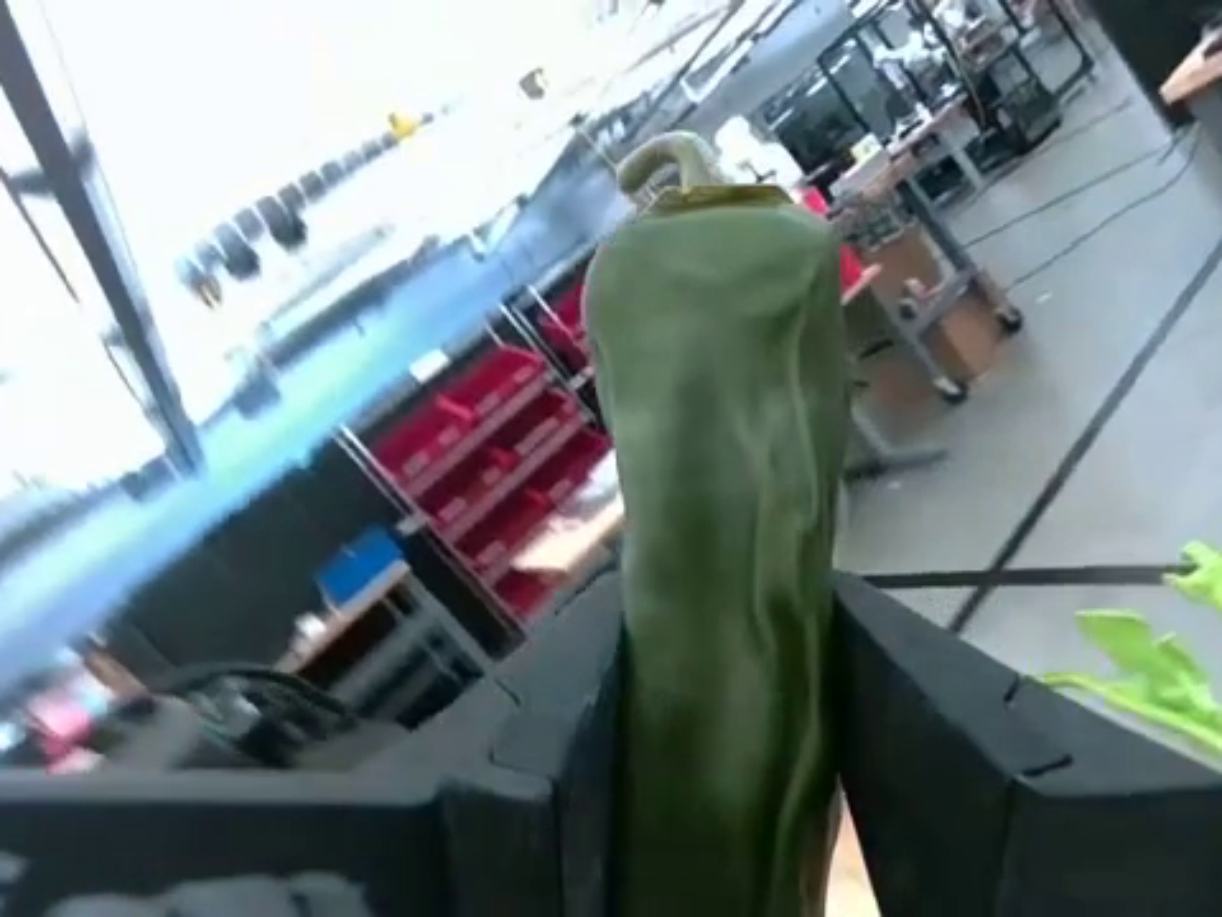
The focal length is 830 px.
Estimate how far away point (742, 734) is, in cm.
8.8
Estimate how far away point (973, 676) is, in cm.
7.3
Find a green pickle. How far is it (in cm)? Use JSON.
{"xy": [719, 485], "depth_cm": 9.1}
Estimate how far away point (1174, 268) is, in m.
3.138
